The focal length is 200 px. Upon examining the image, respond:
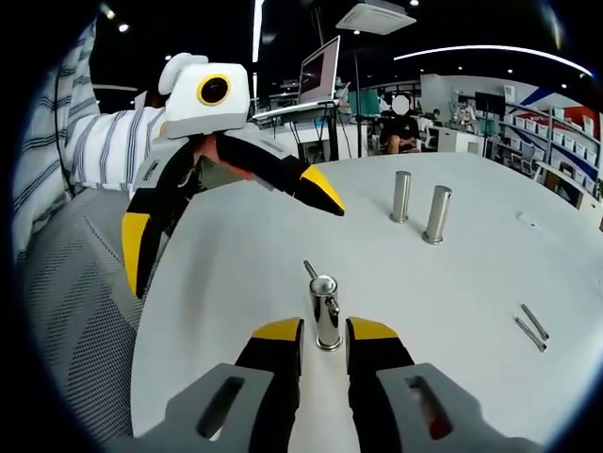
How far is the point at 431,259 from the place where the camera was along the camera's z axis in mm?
180

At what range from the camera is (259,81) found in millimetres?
3778

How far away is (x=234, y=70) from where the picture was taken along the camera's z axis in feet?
0.358

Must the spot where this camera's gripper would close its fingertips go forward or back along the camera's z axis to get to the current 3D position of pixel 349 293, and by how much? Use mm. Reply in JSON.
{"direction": "forward", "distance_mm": 33}

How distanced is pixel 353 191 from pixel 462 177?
12.21 inches

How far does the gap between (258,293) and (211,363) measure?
0.077 metres

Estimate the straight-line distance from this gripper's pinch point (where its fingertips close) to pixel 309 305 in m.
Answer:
0.029

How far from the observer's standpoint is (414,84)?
412.3 cm

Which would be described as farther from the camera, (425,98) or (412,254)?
(425,98)

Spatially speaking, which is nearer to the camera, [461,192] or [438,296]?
[438,296]

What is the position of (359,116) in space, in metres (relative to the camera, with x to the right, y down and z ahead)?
(0.408, -1.042, 1.584)

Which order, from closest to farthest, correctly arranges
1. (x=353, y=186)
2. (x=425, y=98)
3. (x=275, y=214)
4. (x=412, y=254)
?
(x=412, y=254), (x=275, y=214), (x=353, y=186), (x=425, y=98)

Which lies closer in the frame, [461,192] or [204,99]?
[204,99]

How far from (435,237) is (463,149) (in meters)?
3.548

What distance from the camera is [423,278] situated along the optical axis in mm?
160

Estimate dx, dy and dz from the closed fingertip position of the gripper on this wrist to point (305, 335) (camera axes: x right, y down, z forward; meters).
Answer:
(-0.011, 0.014, 0.004)

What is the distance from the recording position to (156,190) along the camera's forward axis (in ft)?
0.323

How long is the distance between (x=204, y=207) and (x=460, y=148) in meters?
3.592

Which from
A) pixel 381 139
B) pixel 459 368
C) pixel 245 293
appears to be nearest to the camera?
pixel 459 368

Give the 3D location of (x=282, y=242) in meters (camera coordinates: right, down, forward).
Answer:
(-0.038, 0.014, 0.232)

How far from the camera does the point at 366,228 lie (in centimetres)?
23.8

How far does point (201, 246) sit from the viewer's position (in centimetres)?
23.8

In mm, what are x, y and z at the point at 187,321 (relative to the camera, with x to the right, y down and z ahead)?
(-115, 82, 138)

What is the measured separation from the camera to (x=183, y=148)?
0.414 ft

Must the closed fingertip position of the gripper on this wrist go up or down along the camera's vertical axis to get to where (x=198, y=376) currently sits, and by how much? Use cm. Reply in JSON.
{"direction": "down", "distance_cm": 4.3}

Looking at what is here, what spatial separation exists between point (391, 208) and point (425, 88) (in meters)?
6.245

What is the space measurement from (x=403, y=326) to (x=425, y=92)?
6.379 metres
